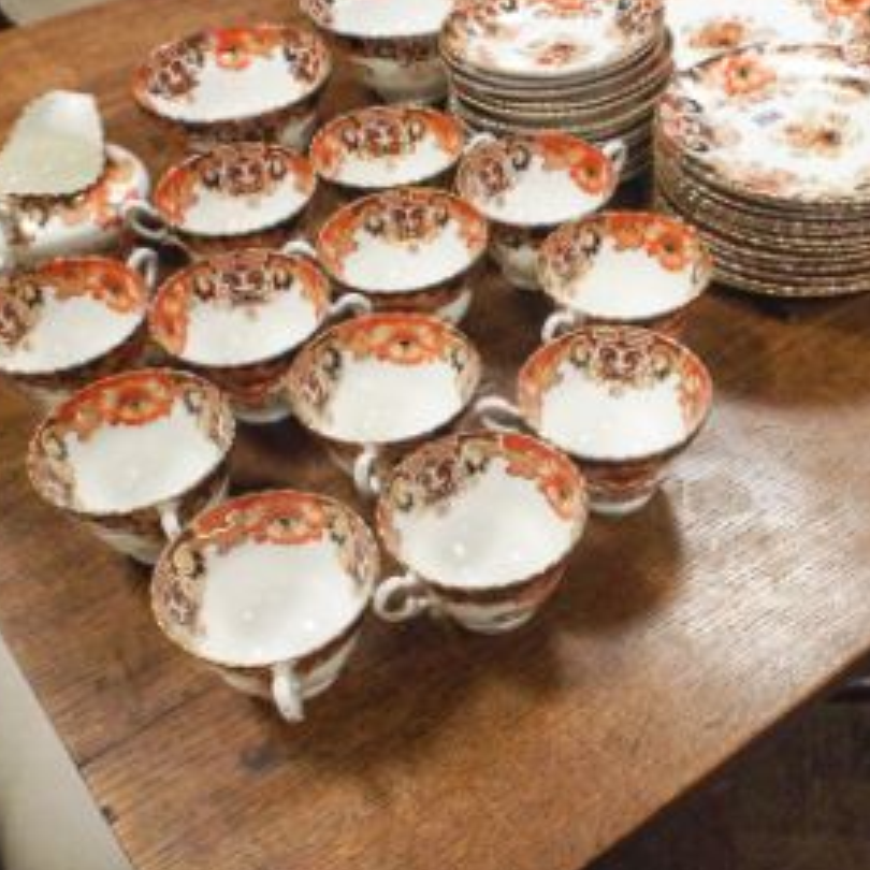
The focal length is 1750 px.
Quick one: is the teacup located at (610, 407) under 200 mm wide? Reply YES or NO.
YES

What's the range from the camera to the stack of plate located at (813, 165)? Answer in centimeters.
99.4 cm

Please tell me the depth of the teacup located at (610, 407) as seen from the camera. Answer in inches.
35.5 in

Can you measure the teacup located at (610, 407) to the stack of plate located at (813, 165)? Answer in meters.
0.208 m

